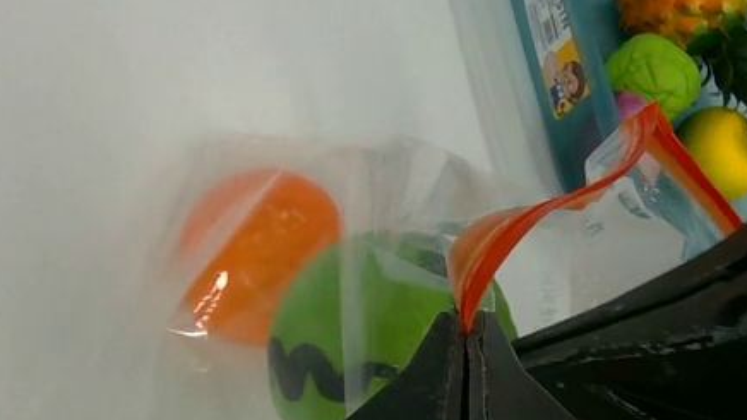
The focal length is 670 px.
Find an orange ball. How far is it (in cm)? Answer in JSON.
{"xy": [288, 222], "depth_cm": 33.8}
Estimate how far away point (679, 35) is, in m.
0.501
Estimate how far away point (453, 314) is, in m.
0.140
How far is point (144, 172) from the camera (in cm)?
33.3
